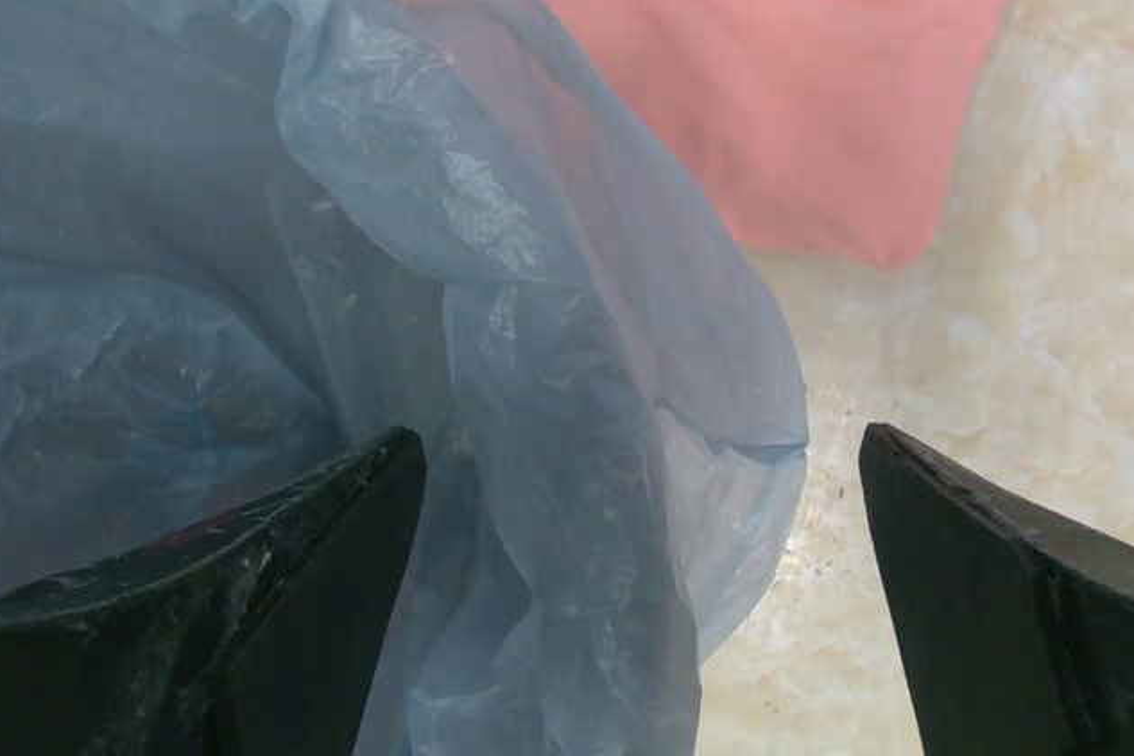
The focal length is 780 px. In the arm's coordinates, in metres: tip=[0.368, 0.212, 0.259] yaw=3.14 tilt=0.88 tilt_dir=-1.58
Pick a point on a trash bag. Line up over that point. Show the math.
Trash bag: pixel (305, 219)
Going straight down, the gripper lands at: (641, 438)
Offset right in the picture ≈ -0.119 m
Offset up in the picture ≈ 0.060 m
Picture right, in the arm's axes = (cos(yaw), sin(yaw)) = (cos(3.14), sin(3.14)) = (-1.000, 0.002)
Picture up, in the arm's axes = (-sin(yaw), cos(yaw)) = (-0.002, -1.000)
Move = offset right × picture right + offset up × picture up = -0.119 × (-1.000, 0.002) + 0.060 × (-0.002, -1.000) = (0.119, -0.060) m
Goal = tip + move = (0.368, 0.212) + (0.119, -0.060) = (0.487, 0.152) m
Length of the move = √(0.119² + (-0.060)²) = 0.133 m
Lined up before moving (within 0.02 m)? 0.133 ≥ 0.02, so no
